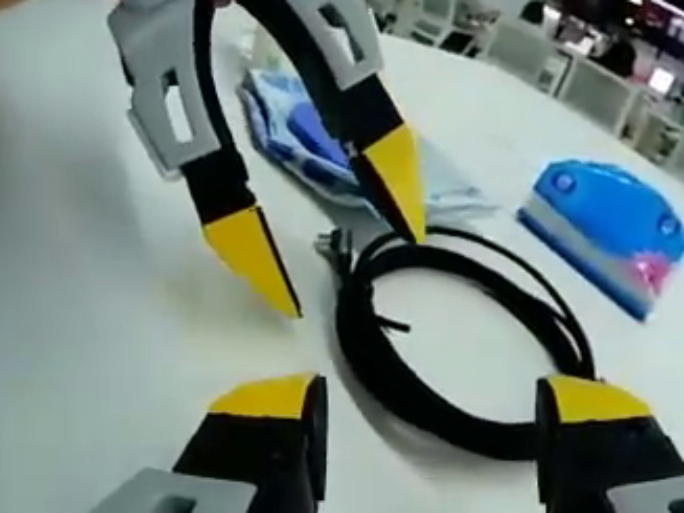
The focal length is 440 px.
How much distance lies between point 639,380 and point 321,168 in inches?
8.92

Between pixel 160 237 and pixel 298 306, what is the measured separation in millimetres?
72

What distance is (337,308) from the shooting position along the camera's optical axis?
19.1 cm

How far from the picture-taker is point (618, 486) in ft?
0.199

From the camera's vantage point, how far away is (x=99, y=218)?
0.622 ft

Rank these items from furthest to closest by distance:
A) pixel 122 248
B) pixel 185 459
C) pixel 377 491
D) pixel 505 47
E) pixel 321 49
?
pixel 505 47, pixel 122 248, pixel 321 49, pixel 377 491, pixel 185 459

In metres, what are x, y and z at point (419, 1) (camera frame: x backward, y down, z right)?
(-3.574, -2.334, 0.653)

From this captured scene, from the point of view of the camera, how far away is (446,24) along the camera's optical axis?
3221 mm

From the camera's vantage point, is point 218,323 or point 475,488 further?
point 218,323

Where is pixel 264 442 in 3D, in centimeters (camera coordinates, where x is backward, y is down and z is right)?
(-8.6, 3.9, -1.7)

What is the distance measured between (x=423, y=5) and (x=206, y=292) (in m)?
4.075

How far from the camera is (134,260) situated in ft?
0.591

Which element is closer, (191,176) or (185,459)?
(185,459)

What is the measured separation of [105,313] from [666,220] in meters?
0.337

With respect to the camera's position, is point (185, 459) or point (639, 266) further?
point (639, 266)

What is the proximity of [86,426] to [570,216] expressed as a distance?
0.322 metres

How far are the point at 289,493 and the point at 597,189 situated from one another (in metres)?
0.307

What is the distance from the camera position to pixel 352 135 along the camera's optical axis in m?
0.177

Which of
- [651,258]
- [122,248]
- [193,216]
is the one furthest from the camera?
[651,258]

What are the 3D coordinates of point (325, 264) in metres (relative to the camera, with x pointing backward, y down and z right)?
(-0.221, 0.004, -0.008)

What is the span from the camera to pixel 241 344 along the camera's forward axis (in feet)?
0.550

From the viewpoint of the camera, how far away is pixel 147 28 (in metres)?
0.141

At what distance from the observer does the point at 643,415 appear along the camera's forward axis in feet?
0.252
